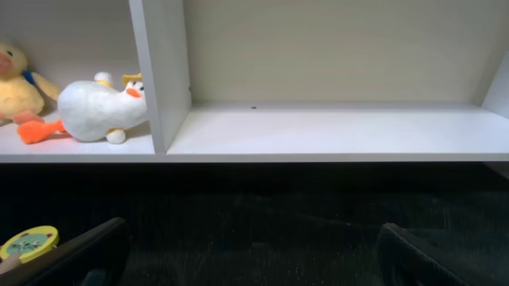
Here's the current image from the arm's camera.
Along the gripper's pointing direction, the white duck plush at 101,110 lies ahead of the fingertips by 22.0 centimeters.
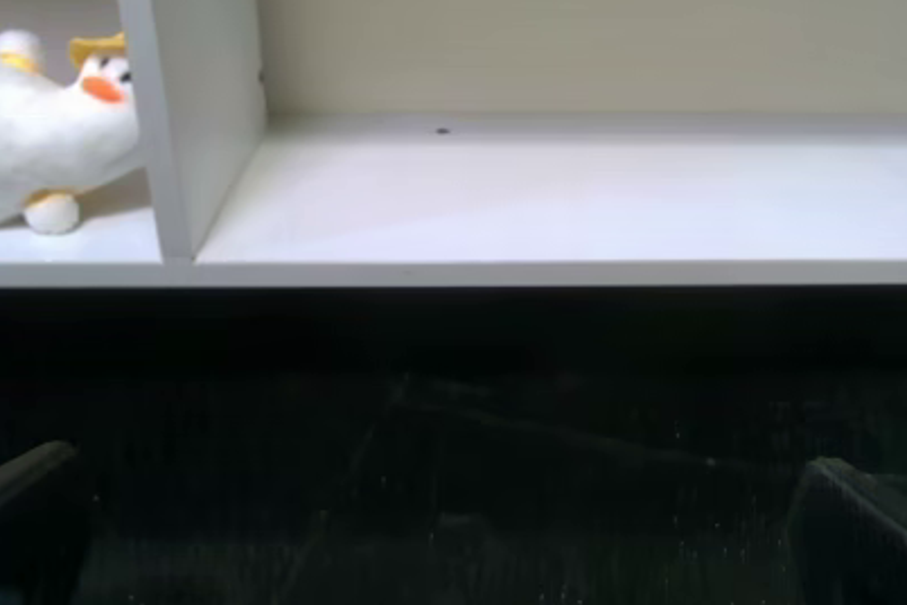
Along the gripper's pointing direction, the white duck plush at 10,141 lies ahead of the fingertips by 21.9 centimeters.
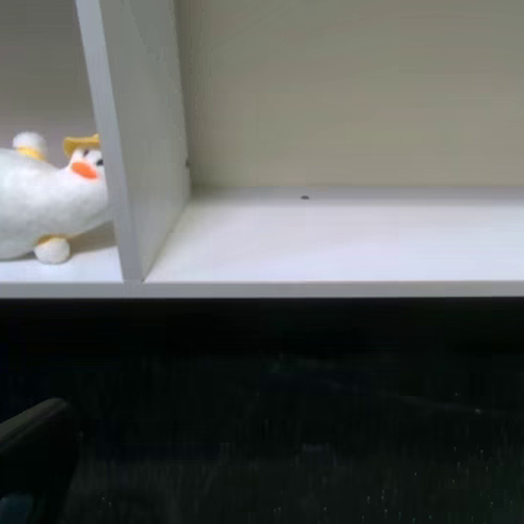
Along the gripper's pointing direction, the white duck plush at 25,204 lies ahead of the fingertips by 21.9 centimeters.
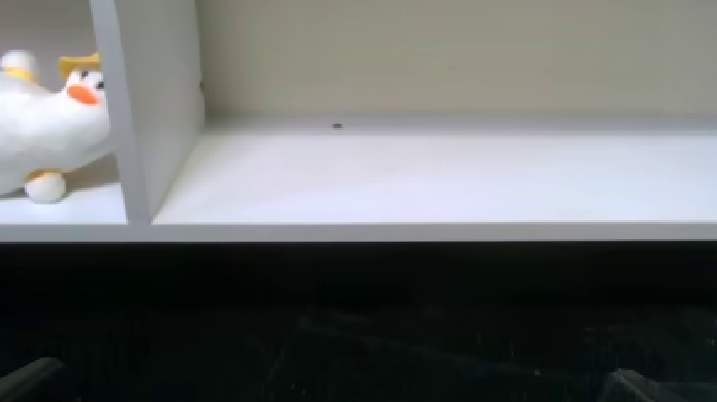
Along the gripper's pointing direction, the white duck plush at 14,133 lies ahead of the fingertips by 21.9 centimeters.
